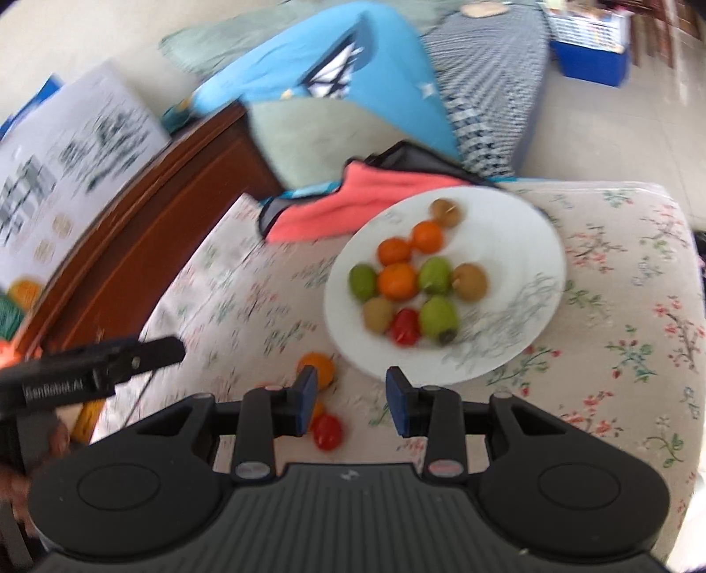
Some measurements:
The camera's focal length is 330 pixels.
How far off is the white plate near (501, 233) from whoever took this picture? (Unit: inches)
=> 10.1
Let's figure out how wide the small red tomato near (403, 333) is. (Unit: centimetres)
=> 2.1
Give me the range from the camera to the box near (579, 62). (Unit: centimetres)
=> 93.6
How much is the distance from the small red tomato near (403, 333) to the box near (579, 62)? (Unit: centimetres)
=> 168.0
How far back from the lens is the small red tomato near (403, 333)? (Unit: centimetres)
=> 23.1
